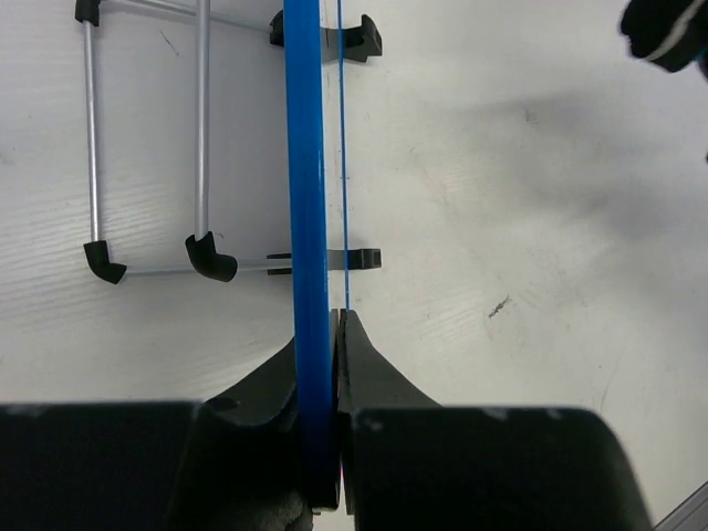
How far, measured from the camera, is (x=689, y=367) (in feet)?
1.60

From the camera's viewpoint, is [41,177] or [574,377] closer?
[41,177]

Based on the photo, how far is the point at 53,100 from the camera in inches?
8.95

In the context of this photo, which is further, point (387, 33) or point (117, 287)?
point (387, 33)

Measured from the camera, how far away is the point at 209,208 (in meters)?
0.26

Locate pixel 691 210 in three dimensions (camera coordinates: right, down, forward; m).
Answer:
(0.388, -0.068, 0.490)

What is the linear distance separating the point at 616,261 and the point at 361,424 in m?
0.48

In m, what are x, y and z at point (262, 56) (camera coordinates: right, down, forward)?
(-0.057, -0.136, 0.276)

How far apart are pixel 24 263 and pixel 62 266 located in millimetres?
16

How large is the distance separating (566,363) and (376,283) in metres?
0.21

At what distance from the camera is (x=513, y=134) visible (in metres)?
0.37

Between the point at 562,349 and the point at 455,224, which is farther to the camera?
the point at 562,349

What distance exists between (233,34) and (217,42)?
1.2 centimetres

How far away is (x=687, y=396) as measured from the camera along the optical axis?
48.5cm

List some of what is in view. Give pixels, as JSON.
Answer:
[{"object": "thin wire stand", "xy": [202, 144]}]

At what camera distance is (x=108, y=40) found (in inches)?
9.39

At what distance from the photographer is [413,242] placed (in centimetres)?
32.4

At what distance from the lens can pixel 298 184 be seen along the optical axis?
70mm
